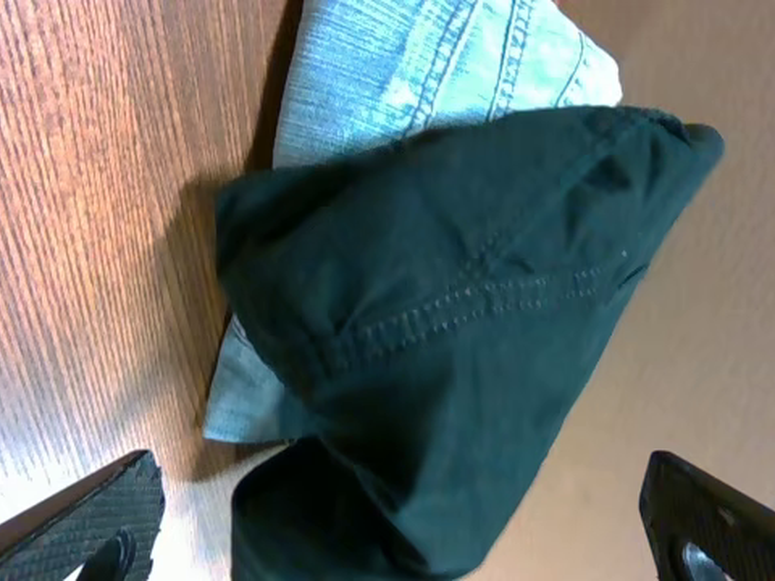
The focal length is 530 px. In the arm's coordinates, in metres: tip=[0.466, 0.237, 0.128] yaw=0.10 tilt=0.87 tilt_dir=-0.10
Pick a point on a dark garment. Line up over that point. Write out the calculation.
Dark garment: at (431, 260)
Spot straight below the gripper: (75, 230)
Gap right in the image ~ 0.071 m
Gap up in the image ~ -0.006 m
Image right, in the arm's axes = (cos(yaw), sin(yaw)) = (cos(0.10), sin(0.10)) = (0.995, 0.100)
Image up, in the arm's axes = (-sin(yaw), cos(yaw)) = (-0.100, 0.995)
Move = gap right * image right + gap up * image up = 0.071 * (0.995, 0.100) + (-0.006) * (-0.100, 0.995) = (0.071, 0.001) m
New position = tip + move = (0.466, 0.237) + (0.071, 0.001) = (0.537, 0.238) m
Length of the move = sqrt(0.071**2 + 0.001**2) = 0.071 m
Lined up before the move (within 0.02 m)? 0.071 >= 0.02, so no
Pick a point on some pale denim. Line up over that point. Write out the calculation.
Pale denim: at (407, 65)
Spot straight below the gripper: (75, 230)
Gap right in the image ~ 0.108 m
Gap up in the image ~ 0.041 m
Image right, in the arm's axes = (cos(yaw), sin(yaw)) = (cos(0.10), sin(0.10)) = (0.995, 0.100)
Image up, in the arm's axes = (-sin(yaw), cos(yaw)) = (-0.100, 0.995)
Move = gap right * image right + gap up * image up = 0.108 * (0.995, 0.100) + 0.041 * (-0.100, 0.995) = (0.103, 0.052) m
New position = tip + move = (0.466, 0.237) + (0.103, 0.052) = (0.569, 0.289) m
Length of the move = sqrt(0.103**2 + 0.052**2) = 0.115 m
Lined up before the move (within 0.02 m)? 0.115 >= 0.02, so no
